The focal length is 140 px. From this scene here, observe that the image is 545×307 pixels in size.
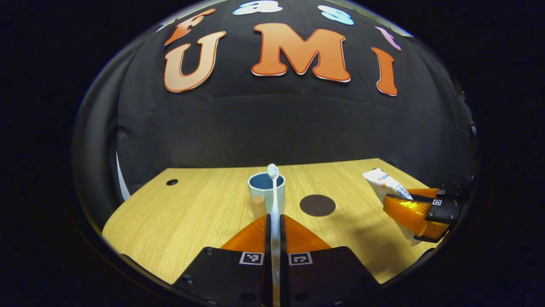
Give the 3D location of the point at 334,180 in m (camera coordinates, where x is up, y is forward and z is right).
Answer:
(-0.100, 0.463, 0.233)

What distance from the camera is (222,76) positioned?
0.400 metres

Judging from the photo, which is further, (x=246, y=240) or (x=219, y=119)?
(x=219, y=119)

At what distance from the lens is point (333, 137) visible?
1.754 feet

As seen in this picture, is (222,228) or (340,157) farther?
(340,157)

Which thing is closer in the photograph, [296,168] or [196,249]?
[196,249]

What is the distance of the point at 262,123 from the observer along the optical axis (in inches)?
19.75

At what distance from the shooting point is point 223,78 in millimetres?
403

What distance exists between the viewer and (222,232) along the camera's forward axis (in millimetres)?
253

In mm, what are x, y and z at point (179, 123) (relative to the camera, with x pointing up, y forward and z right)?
(159, 473, -397)

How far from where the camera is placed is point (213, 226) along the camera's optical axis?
0.874 ft

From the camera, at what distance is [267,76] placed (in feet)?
1.356

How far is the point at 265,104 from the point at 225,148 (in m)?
0.258

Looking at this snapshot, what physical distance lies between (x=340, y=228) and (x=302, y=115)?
1.468ft

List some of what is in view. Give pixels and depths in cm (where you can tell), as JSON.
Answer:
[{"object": "round dark coaster", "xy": [316, 204], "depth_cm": 33.9}, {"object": "toothpaste tube", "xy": [381, 181]}, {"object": "white toothbrush", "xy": [273, 192]}, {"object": "wooden tabletop", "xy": [187, 213], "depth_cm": 29.8}]

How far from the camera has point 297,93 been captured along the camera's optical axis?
1.480 ft

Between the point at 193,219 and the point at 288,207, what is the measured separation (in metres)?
0.261

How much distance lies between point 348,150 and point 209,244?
2.185 feet
